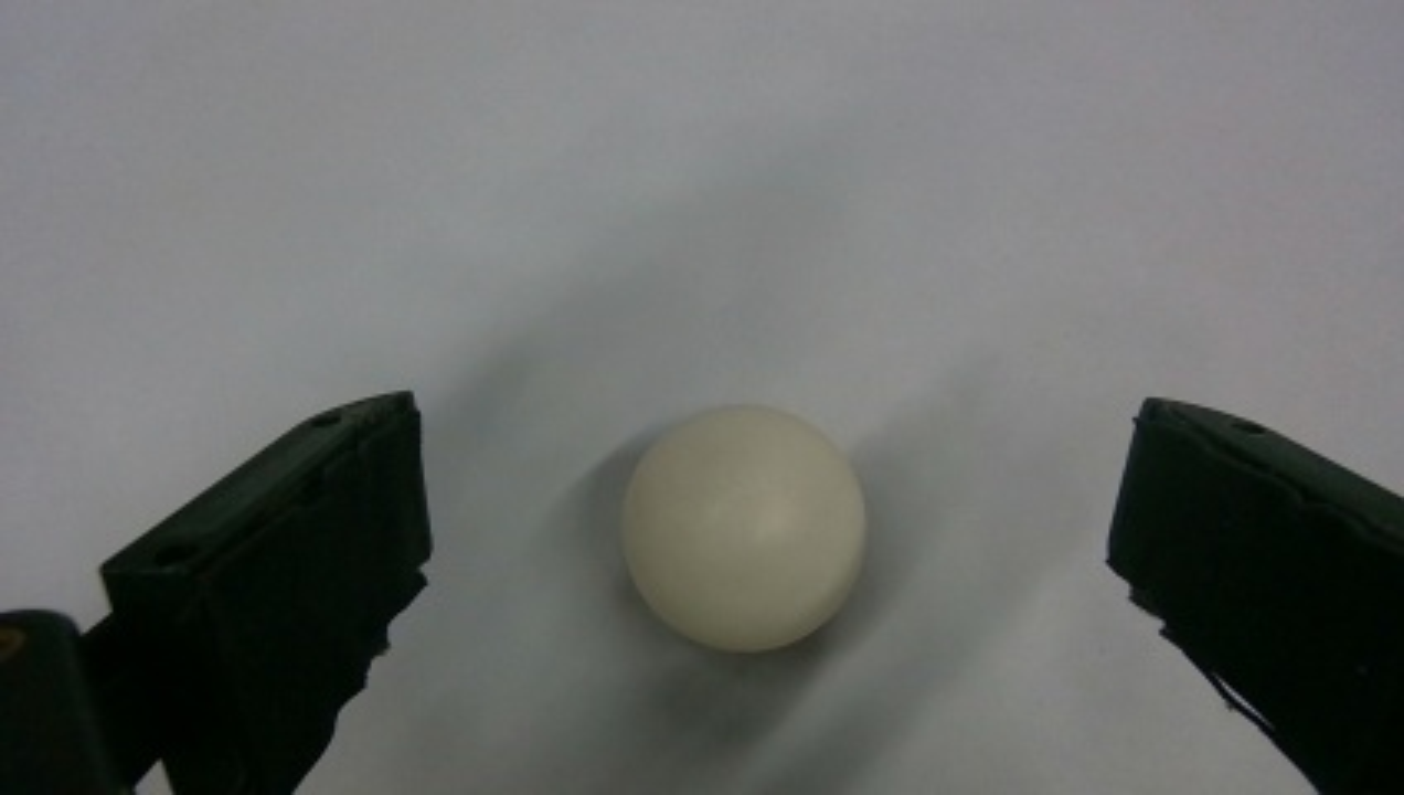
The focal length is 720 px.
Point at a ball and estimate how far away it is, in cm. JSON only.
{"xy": [743, 498], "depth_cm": 10.7}
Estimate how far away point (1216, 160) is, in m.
0.171
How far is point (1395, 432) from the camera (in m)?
0.152
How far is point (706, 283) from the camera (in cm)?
15.8
